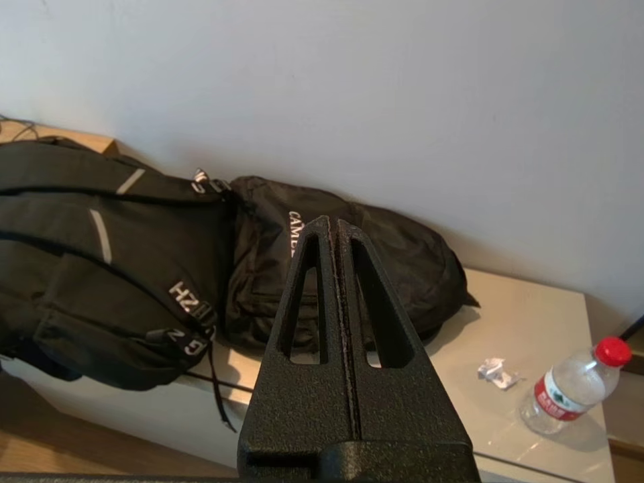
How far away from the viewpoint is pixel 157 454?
104.6 cm

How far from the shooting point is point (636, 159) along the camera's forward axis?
600mm

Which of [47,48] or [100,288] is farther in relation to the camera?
[47,48]

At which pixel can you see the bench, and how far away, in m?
(528, 315), 0.758 m

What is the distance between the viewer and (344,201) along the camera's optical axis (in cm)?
74.5

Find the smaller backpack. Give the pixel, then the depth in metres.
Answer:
[408, 259], 0.691 metres

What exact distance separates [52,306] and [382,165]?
505 mm

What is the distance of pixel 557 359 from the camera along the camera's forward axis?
70.4 cm

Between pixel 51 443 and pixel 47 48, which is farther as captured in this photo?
pixel 51 443

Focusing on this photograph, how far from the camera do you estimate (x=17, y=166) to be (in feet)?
1.889

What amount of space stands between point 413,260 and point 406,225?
0.073 meters

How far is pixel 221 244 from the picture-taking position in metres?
0.673

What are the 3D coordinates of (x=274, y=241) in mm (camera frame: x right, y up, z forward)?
(-75, -1, 681)

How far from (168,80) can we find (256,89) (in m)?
0.147

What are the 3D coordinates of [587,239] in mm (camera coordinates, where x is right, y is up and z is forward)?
(424, 2, 717)

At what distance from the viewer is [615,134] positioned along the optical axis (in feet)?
1.904

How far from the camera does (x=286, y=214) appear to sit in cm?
69.7

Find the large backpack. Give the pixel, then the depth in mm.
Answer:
(56, 255), 514 mm

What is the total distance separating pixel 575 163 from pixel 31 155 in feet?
2.503

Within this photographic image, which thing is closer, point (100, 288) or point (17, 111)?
point (100, 288)
